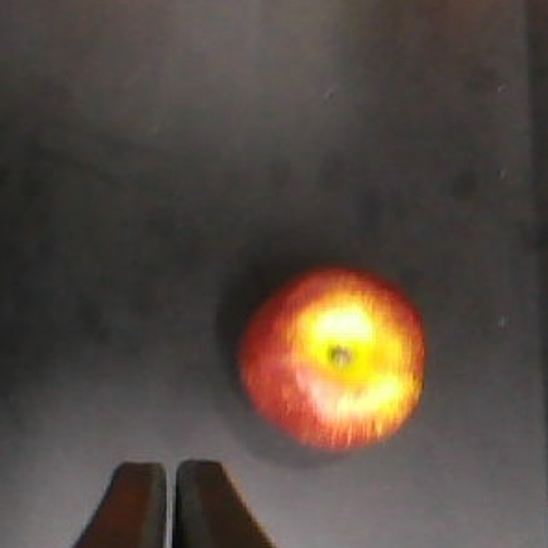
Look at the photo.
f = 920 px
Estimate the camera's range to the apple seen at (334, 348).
about 358 mm
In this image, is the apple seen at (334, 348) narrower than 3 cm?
nope
